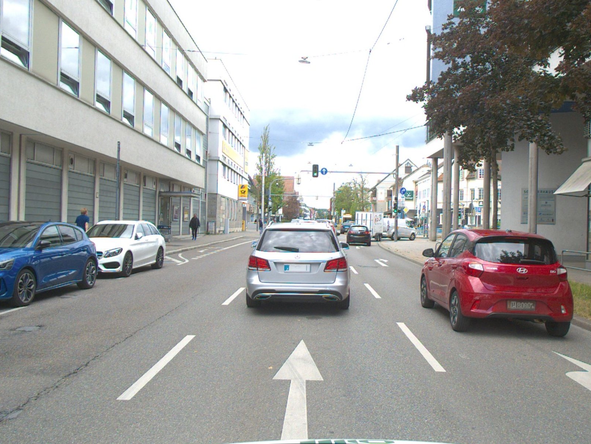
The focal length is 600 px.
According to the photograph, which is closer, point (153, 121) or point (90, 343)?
point (90, 343)

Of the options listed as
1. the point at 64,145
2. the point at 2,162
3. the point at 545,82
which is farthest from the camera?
the point at 64,145

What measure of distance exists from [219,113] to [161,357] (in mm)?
48631

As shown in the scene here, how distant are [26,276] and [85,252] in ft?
8.06

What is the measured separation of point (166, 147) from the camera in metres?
34.5

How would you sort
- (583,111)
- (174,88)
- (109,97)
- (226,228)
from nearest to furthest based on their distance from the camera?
(583,111) < (109,97) < (174,88) < (226,228)

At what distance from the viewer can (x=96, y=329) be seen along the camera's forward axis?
27.6ft

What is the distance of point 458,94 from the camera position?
20649mm

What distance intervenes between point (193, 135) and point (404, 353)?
37.5 meters

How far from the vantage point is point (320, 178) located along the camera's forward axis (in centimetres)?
5046

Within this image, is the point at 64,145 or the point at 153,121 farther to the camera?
the point at 153,121

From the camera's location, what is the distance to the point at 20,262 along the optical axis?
10.6 metres

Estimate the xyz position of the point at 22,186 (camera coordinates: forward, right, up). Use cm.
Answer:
(1965, -884, 110)

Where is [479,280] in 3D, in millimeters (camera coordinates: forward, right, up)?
(8107, 2528, -764)

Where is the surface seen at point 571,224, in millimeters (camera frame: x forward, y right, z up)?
(28997, 13615, -89)

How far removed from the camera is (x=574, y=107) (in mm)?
10499

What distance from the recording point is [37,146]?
68.0 ft

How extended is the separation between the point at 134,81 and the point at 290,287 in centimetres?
2236

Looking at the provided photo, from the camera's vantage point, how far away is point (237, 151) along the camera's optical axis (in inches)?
2618

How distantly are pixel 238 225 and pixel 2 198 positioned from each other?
50.5m

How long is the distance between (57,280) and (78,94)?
12481 mm

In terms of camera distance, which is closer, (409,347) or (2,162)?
(409,347)

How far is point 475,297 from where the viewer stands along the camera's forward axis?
8.05m
